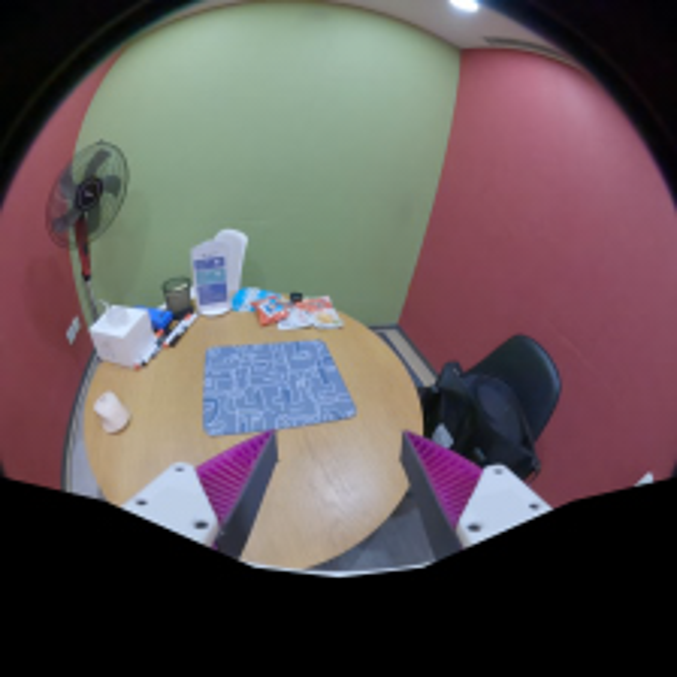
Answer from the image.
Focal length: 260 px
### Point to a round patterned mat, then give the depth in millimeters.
I don't see a round patterned mat.

### Do you see a blue patterned mat anywhere? (yes/no)
Yes

### At which pixel can you see the black office chair, and how far away, in millimeters?
(536, 373), 703 mm

### how far away is the round wooden table located at (318, 469) from the camera in this shot
Answer in millimeters. Use a full sentence.
In this image, the depth of the round wooden table located at (318, 469) is roughly 403 mm.

### quick check: pixel (282, 194) or the white box closer to cam? Use a full sentence.
Out of pixel (282, 194) and the white box, closest to the camera is the white box.

